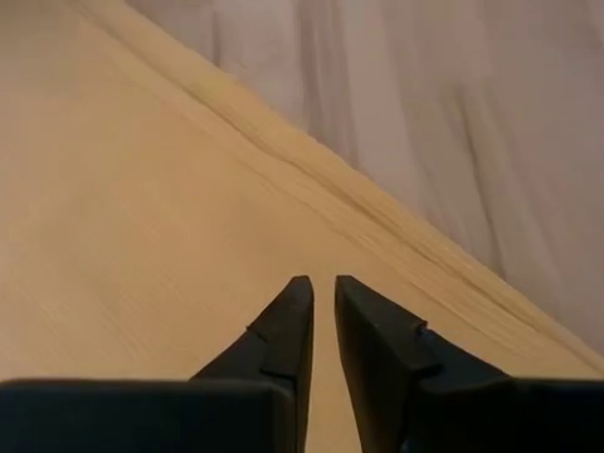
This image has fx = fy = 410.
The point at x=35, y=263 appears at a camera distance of 20 cm.
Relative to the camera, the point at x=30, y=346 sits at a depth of 18 cm.
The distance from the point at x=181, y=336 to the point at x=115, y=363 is 3 cm.
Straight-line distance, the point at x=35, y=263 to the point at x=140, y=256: 6 cm.
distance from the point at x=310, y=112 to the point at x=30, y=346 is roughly 17 cm
